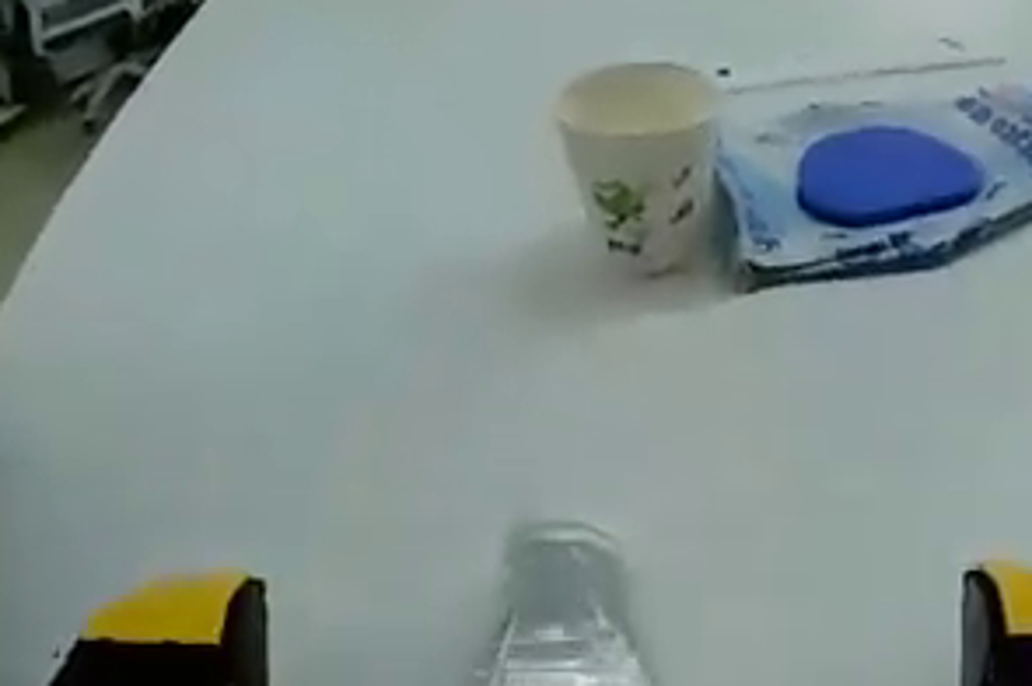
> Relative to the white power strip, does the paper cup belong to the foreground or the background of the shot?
The foreground
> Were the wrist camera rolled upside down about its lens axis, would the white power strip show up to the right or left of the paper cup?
Left
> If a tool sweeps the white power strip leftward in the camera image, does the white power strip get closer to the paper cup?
Yes
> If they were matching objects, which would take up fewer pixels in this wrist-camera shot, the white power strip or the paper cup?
The white power strip
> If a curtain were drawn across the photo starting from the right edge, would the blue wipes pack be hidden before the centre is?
Yes
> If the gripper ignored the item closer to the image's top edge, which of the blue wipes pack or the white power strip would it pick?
The blue wipes pack
